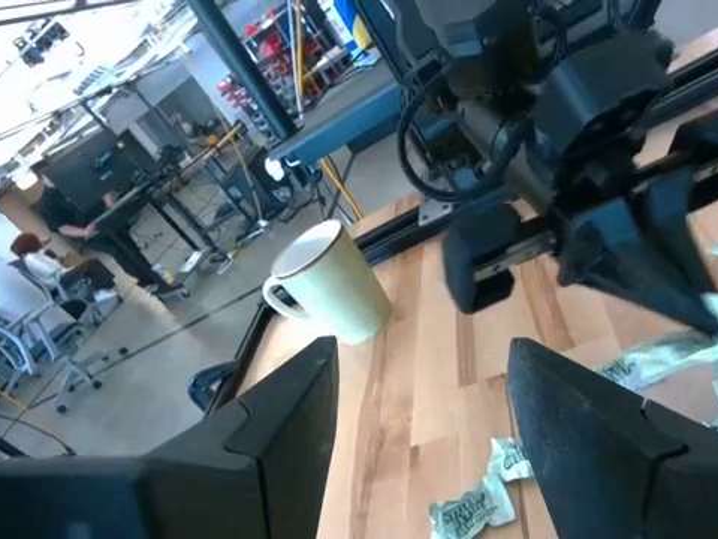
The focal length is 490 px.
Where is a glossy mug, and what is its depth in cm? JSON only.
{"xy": [334, 282], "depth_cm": 50.4}
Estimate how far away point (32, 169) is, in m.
3.911
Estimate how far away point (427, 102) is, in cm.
34.7
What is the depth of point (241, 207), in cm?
431.0
